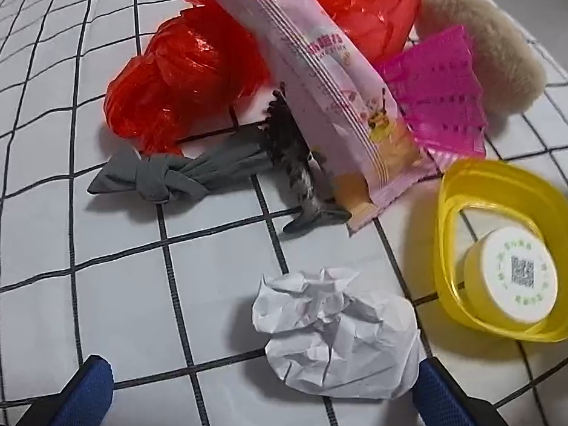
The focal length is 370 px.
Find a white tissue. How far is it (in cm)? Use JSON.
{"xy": [337, 340], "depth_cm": 9.7}
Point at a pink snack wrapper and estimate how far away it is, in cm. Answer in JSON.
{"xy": [347, 117], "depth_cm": 11.1}
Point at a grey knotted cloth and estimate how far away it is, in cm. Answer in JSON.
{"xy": [159, 176], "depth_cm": 12.6}
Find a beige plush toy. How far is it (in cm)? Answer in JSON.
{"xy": [509, 72], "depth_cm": 11.8}
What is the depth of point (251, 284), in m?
0.122
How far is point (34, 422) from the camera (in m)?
0.069
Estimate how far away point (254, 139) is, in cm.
13.6
